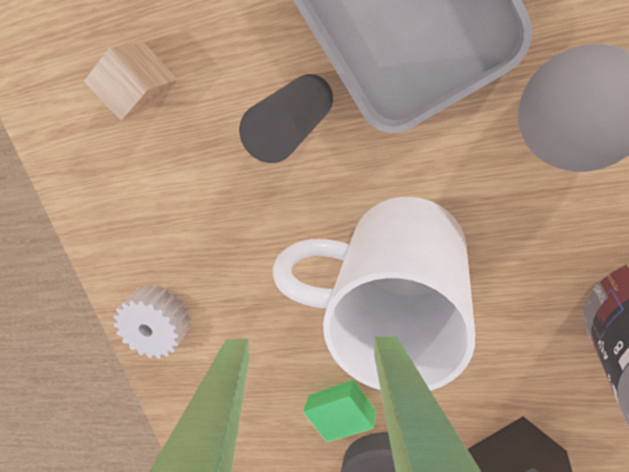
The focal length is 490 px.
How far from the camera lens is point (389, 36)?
0.831ft

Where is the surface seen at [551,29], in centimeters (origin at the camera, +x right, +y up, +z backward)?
(11.6, 10.1, -23.8)

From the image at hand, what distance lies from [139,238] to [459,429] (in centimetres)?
27.5

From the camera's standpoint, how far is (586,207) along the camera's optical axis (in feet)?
0.89

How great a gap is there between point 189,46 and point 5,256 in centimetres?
164.6

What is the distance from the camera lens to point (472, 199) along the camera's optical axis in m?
0.28

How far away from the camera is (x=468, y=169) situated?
10.93 inches

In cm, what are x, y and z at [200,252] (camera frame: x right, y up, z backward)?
(-8.0, -1.2, -34.6)

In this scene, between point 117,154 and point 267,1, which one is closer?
point 267,1

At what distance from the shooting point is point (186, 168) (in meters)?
0.32

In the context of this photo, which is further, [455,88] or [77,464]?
[77,464]

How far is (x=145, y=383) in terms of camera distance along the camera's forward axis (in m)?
0.42

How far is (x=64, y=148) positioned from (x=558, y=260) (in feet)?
1.07

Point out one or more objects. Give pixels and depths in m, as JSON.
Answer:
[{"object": "mug", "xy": [393, 304], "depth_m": 0.310}, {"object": "ball", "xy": [578, 108], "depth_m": 0.202}, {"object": "block", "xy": [130, 79], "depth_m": 0.263}, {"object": "gear", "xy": [152, 322], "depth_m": 0.357}, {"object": "cylinder", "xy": [285, 118], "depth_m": 0.206}]

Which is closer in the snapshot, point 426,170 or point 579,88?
point 579,88

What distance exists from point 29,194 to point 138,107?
1.42 m

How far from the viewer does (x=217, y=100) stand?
293mm

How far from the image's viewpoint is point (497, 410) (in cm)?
34.9
